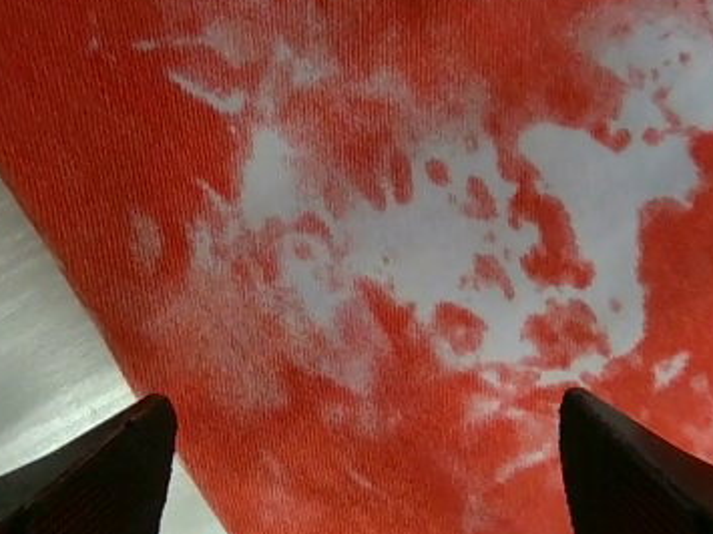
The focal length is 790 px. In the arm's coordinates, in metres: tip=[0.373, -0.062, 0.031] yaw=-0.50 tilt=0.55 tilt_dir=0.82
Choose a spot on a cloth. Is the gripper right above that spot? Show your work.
Cloth: pixel (398, 135)
Going straight down, the gripper lands at: (345, 366)
Gap right in the image: about 0.011 m
Gap up in the image: about 0.048 m
Image right, in the arm's axes = (cos(yaw), sin(yaw)) = (cos(-0.50), sin(-0.50)) = (0.878, -0.479)
Image up, in the arm's axes = (-sin(yaw), cos(yaw)) = (0.479, 0.878)
Move = gap right * image right + gap up * image up = 0.011 * (0.878, -0.479) + 0.048 * (0.479, 0.878) = (0.033, 0.037) m
Goal = tip + move = (0.373, -0.062) + (0.033, 0.037) = (0.406, -0.025) m
Length of the move = sqrt(0.033^2 + 0.037^2) = 0.050 m
Lined up (within 0.02 m)? 0.050 >= 0.02, so no
